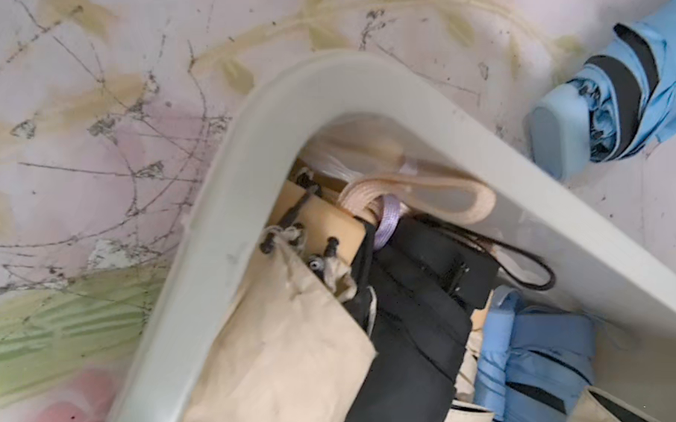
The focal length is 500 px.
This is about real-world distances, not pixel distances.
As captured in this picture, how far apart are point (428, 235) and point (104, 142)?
0.146m

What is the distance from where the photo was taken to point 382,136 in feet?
0.435

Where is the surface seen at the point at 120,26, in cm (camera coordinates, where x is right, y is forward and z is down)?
(-9.0, 23.1, -7.1)

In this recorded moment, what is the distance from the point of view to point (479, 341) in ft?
0.840

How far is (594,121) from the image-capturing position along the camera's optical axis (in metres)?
0.299

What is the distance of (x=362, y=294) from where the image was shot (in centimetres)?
17.0

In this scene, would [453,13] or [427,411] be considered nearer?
[427,411]

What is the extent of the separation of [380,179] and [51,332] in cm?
17.2

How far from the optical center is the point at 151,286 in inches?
9.76

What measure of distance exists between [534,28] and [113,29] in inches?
9.19

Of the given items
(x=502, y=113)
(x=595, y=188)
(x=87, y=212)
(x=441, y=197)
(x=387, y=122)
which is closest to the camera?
(x=387, y=122)

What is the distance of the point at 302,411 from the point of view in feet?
0.493

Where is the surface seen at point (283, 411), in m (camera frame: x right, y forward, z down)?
(-0.016, 0.149, 0.057)

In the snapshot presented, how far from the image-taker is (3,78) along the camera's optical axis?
21.8 centimetres

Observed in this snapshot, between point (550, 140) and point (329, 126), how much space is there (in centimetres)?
22.7

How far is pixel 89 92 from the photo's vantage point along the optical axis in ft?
0.753

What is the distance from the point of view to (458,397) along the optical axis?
0.252 m

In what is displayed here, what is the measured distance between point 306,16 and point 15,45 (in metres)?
0.122

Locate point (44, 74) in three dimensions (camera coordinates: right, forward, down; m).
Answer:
(-0.117, 0.223, -0.050)

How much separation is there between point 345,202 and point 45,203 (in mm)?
141

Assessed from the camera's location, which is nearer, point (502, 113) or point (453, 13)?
point (453, 13)

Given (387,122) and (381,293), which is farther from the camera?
(381,293)

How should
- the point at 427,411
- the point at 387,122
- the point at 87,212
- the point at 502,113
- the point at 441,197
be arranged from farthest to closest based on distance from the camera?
1. the point at 502,113
2. the point at 87,212
3. the point at 427,411
4. the point at 441,197
5. the point at 387,122
